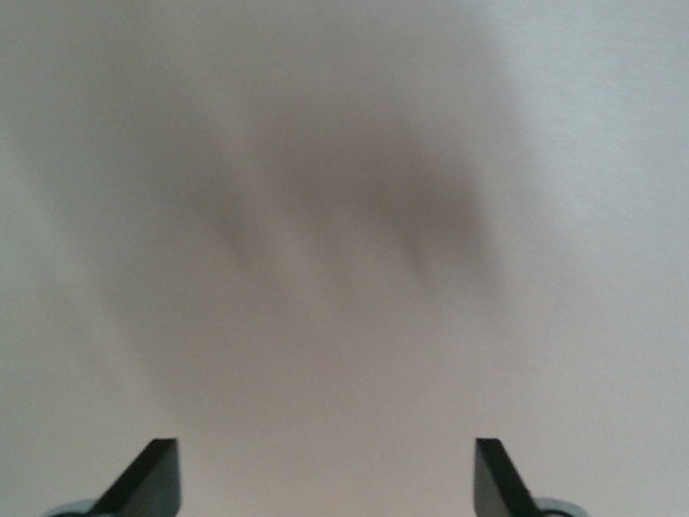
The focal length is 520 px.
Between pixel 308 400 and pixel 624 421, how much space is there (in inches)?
6.66

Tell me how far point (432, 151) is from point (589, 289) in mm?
99

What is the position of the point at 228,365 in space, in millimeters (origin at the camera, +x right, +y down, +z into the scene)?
(-68, 63, 306)

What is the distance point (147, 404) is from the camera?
33.1cm

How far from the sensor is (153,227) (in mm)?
286

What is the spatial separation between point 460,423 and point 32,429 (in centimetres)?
29.4

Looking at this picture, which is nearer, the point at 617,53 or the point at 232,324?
the point at 617,53

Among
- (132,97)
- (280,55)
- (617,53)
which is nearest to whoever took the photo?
(617,53)

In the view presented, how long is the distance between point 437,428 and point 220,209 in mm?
168

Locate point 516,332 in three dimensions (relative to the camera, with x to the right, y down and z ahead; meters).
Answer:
(0.086, 0.037, 0.257)

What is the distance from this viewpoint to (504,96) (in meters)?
0.222

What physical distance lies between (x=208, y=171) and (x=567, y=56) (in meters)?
0.176

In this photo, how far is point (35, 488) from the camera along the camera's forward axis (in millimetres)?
385

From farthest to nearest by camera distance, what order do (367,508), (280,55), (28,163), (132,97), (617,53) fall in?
1. (367,508)
2. (28,163)
3. (132,97)
4. (280,55)
5. (617,53)

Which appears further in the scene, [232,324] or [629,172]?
[232,324]

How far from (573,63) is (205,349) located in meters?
0.242

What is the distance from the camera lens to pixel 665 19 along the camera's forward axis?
19.8cm

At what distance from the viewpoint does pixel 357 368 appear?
285 mm

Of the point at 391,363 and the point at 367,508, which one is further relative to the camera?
the point at 367,508

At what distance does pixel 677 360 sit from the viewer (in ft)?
0.794

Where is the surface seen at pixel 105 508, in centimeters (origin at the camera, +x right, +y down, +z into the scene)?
(-5.4, 5.6, 11.7)

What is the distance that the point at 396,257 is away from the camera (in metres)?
0.259

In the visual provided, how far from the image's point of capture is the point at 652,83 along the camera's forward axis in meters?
0.207
